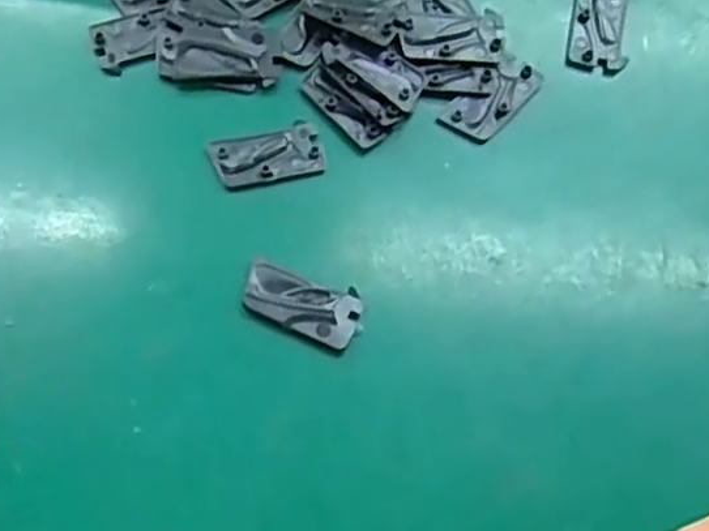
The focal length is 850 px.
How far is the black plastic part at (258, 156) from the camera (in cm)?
25.9
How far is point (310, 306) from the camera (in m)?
0.238
